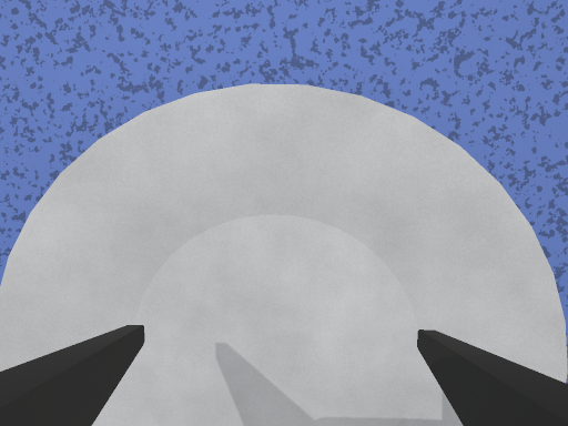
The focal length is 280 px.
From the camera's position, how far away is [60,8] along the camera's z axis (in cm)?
12.0

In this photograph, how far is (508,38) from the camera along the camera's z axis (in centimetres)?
11.7

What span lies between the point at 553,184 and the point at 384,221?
77 mm

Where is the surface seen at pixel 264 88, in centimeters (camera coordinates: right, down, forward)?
(-0.7, -4.5, 10.2)

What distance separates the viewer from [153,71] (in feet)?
0.401

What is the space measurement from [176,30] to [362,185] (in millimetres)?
102

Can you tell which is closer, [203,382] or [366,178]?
[366,178]

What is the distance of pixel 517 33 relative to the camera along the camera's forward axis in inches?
4.58

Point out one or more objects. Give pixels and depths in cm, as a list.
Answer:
- plate (280, 263): 12.6 cm

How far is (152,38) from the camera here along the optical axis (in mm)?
121

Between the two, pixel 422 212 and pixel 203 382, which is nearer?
pixel 422 212

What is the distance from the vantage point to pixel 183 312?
0.426ft

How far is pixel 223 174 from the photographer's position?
11.6 centimetres

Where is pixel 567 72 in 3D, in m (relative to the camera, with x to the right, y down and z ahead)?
(0.118, -0.058, 0.117)

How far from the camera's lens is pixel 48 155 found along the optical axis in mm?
128

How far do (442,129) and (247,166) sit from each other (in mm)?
85
